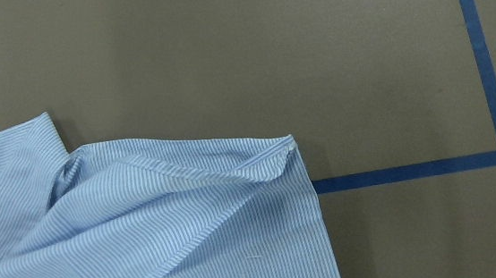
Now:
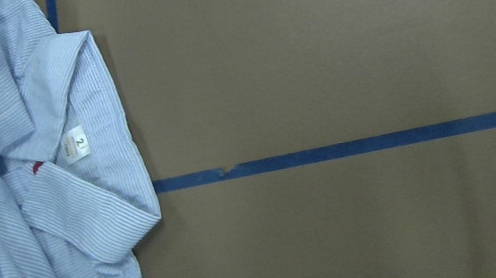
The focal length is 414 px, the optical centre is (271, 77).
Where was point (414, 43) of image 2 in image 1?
[328, 96]
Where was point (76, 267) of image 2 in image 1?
out of view
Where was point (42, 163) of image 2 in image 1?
out of view
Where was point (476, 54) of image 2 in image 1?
[384, 110]
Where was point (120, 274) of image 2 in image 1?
out of view
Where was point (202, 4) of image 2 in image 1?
[133, 47]
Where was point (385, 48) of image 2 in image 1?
[301, 100]
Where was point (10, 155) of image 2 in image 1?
out of view
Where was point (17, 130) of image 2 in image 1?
out of view
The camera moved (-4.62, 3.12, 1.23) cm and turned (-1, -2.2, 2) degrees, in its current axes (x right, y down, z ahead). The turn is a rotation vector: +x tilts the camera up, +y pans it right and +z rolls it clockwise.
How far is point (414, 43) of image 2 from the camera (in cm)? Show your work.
Same point in image 1: (328, 96)
Lens distortion: small
Without the rotation = (328, 96) rotated by (1, 2.2, -2) degrees = (345, 87)
Shift in x = 345 - 414 = -69 px
Pixels from centre = 345 - 271 = 74 px
Depth = (focal length * move right - pixels from centre * move ahead) / shift = (414 * (-4.62) - 74 * 1.23) / (-69) = (-1912.68 - 91.02) / (-69) = -2003.7 / (-69) = 29.0 cm
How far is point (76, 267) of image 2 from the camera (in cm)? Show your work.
Same point in image 1: out of view, so can't triangulate
Depth ~ 31.3 cm
